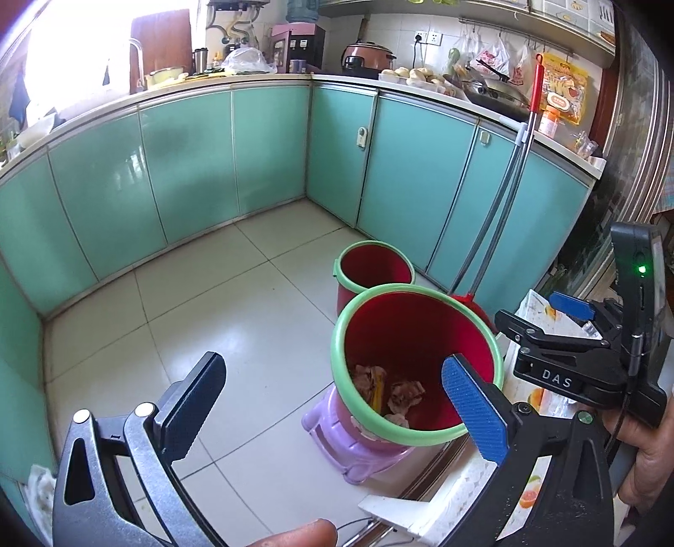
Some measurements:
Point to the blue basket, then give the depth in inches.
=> Not visible
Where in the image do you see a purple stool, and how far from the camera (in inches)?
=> x=358, y=446, 16.5 inches
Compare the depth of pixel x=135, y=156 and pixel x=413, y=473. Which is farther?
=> pixel x=135, y=156
